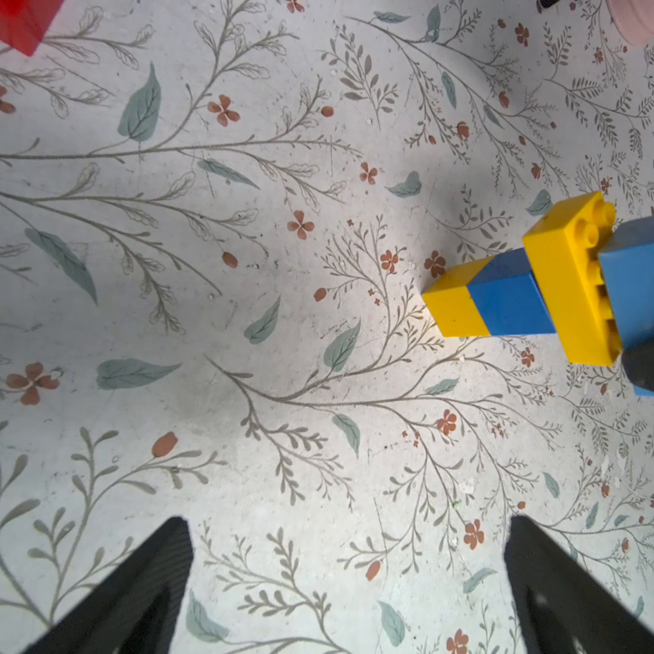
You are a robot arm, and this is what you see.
Relative to the TCP, is the yellow brick at (565, 239) off to the right? Write 1 for yes and 0 for no. 1
How far does the hand have to reach forward to get level with the yellow brick at (565, 239)? ~2.5 in
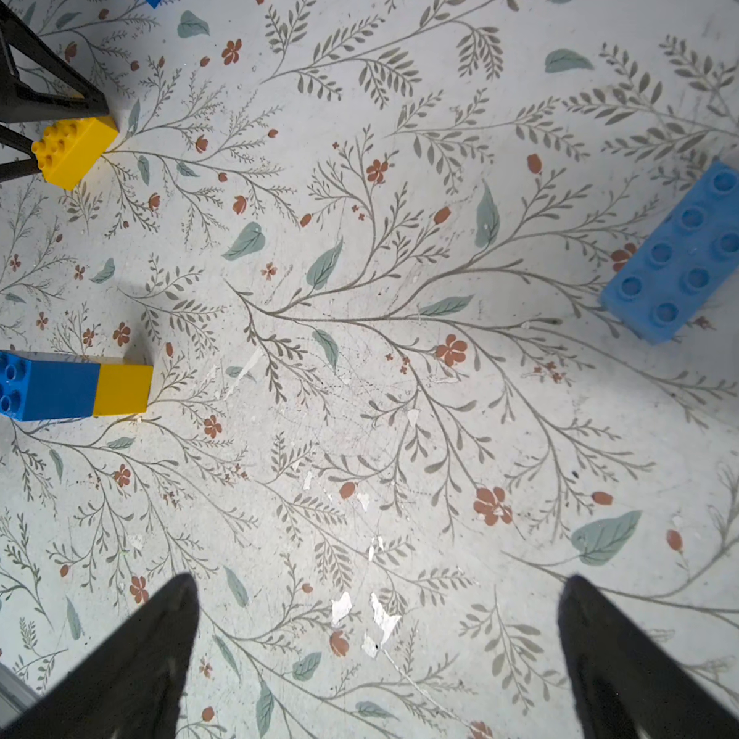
Relative to the TCP, is the yellow brick at (73, 144) off to the right? Write 1 for yes and 0 for no. 0
How far does the hand have to reach forward to get level with the yellow brick at (73, 144)? ~10.9 in
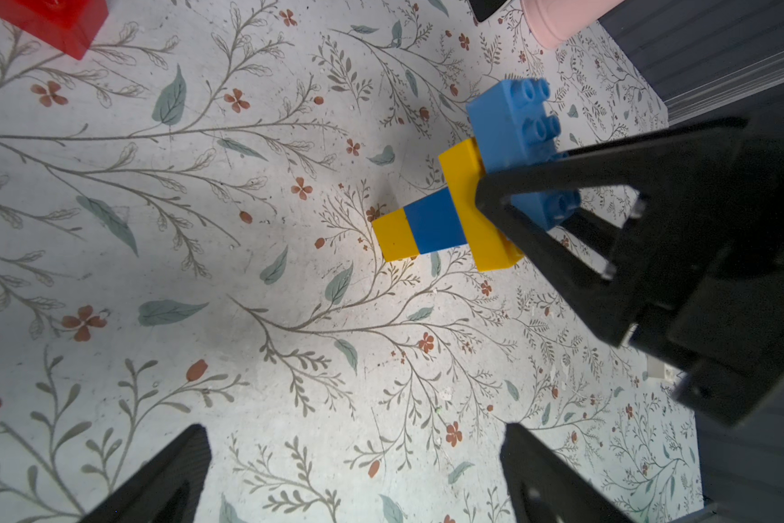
Relative to the TCP, is the blue toy block at (515, 128) off to the right? Write 1 for yes and 0 for no. 1
How far does the hand have to reach forward to get level with the blue toy block at (515, 128)? ~2.6 in
